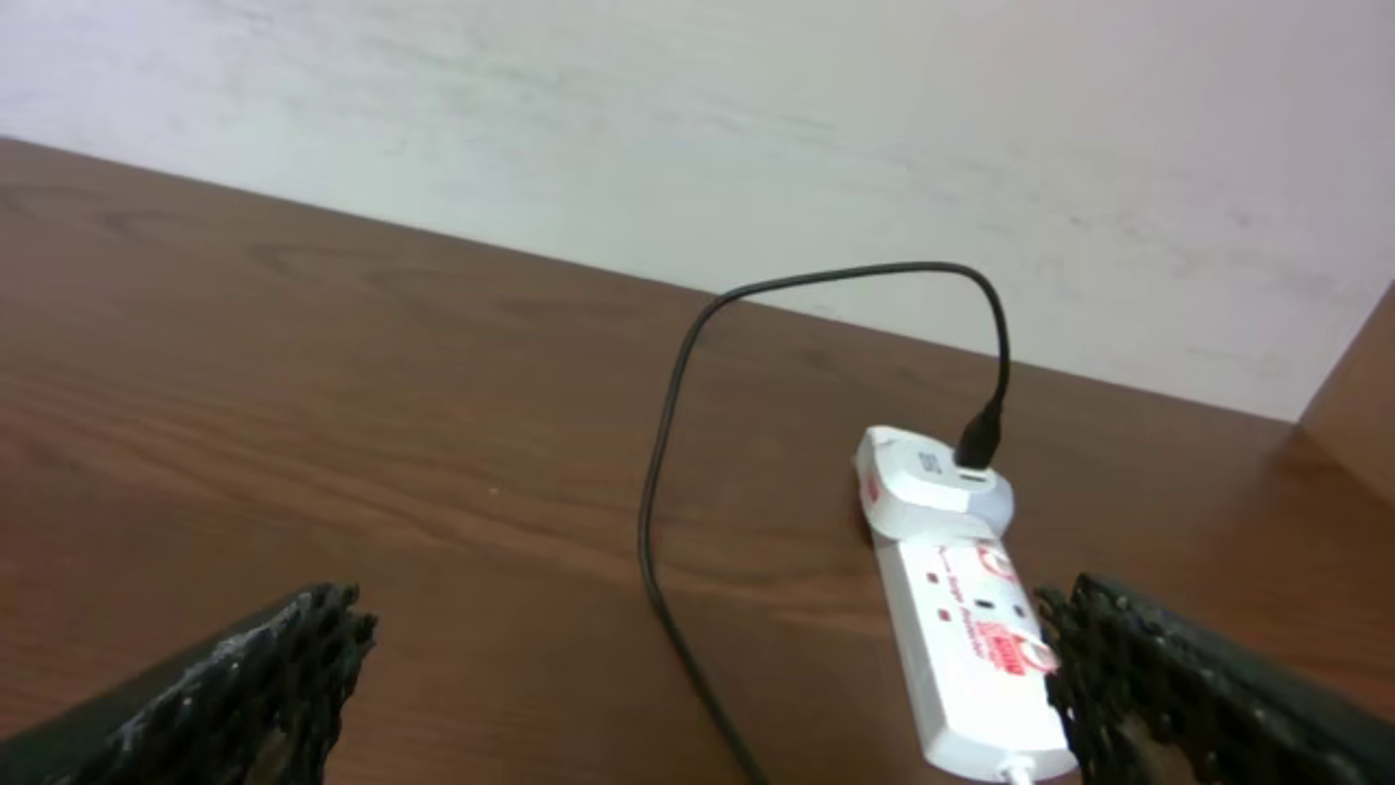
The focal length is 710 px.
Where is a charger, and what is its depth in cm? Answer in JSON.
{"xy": [938, 504], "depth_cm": 33.5}
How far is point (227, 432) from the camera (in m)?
0.348
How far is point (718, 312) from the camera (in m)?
0.572
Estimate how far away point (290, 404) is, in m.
0.375
